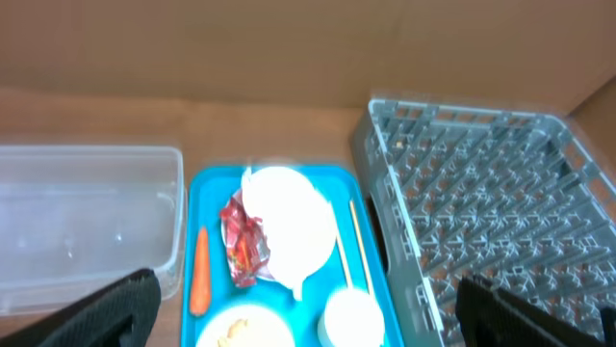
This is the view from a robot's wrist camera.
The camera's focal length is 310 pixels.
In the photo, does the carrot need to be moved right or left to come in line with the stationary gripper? Right
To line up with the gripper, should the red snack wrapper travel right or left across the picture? Right
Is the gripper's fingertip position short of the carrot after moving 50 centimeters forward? No
